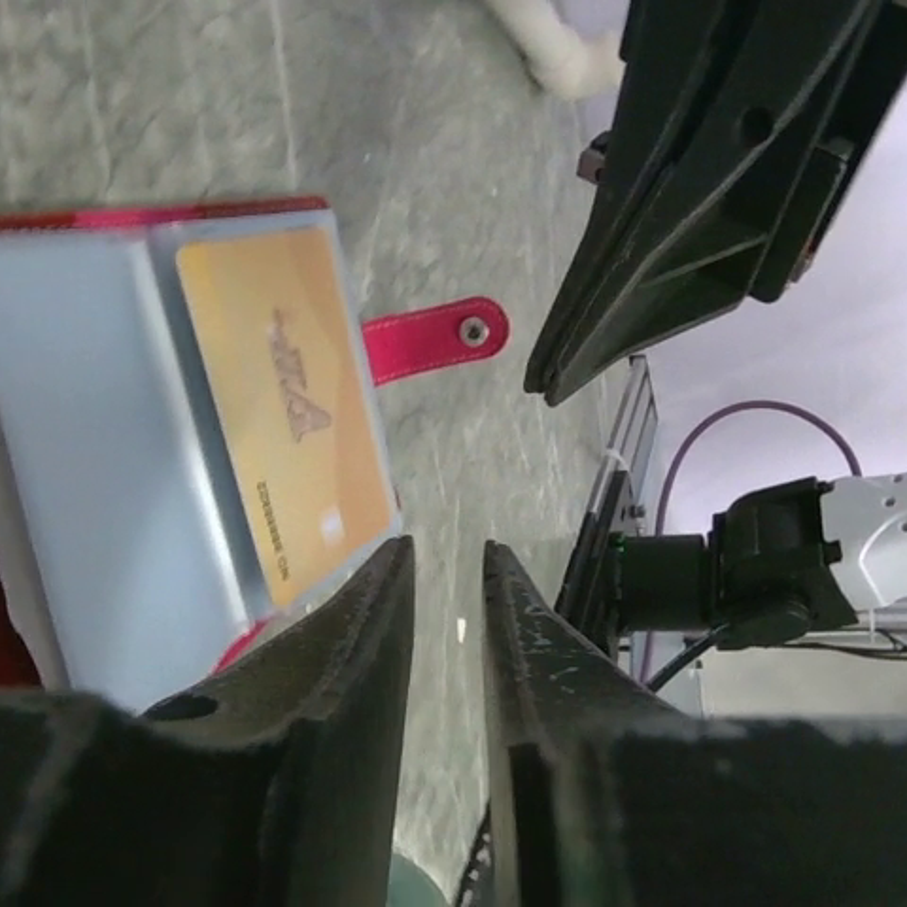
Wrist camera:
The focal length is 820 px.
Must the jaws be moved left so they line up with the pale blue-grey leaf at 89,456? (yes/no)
yes
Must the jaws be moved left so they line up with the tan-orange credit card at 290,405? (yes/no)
yes
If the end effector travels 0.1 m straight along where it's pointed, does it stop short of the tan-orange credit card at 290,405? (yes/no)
no
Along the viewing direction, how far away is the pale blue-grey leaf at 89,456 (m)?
0.145 m
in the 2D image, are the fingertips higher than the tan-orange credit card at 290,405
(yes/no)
no
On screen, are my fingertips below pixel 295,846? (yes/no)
no
